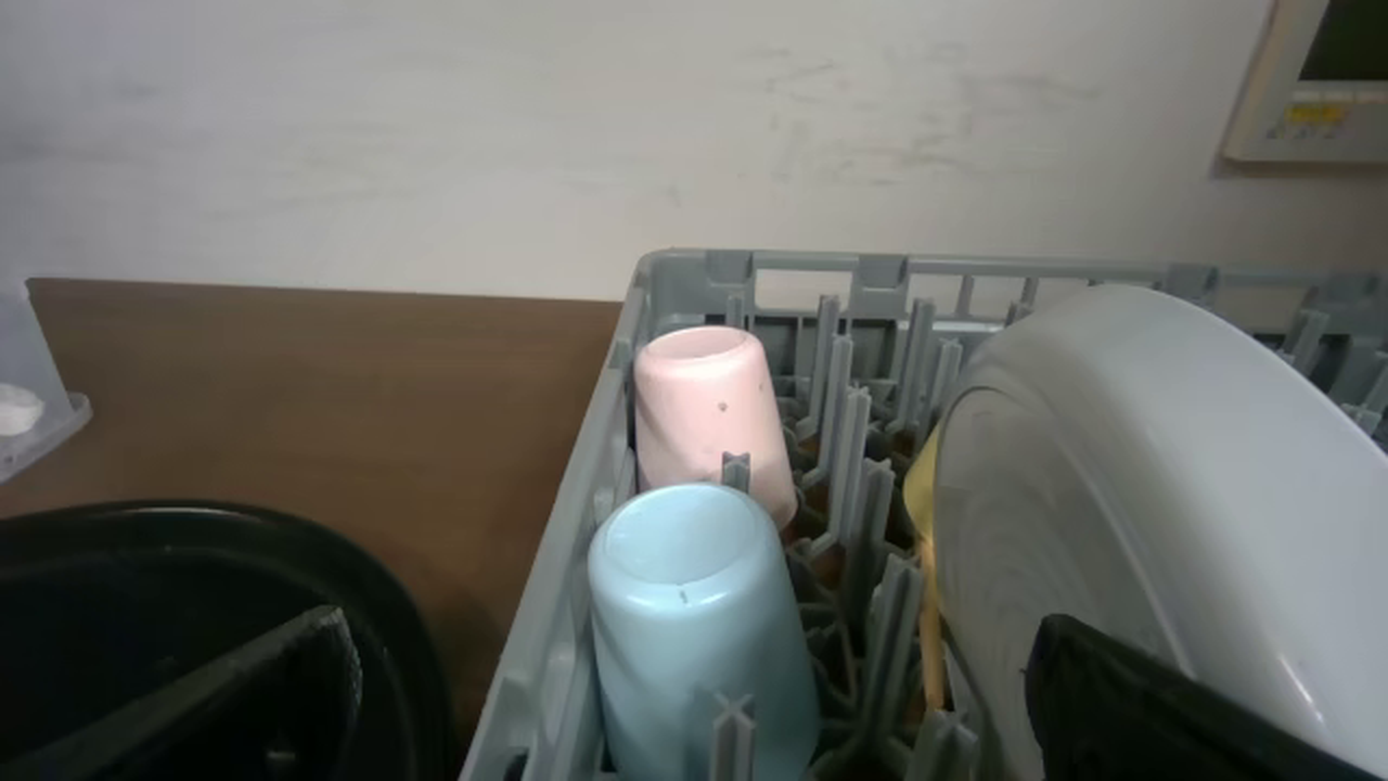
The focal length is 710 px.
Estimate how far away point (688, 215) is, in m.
0.588
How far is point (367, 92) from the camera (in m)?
0.566
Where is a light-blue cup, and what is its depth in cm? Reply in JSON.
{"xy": [697, 617], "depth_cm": 18.7}
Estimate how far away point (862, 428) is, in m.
0.312
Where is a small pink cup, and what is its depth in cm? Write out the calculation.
Location: (705, 398)
Endpoints: (635, 433), (780, 424)
Size in pixels = sqrt((780 - 635)^2 + (433 - 424)^2) = 145 px
Real size: about 6.4 cm
Depth = focal length * real size / size in pixels = 710 * 6.4 / 145 = 31.3 cm
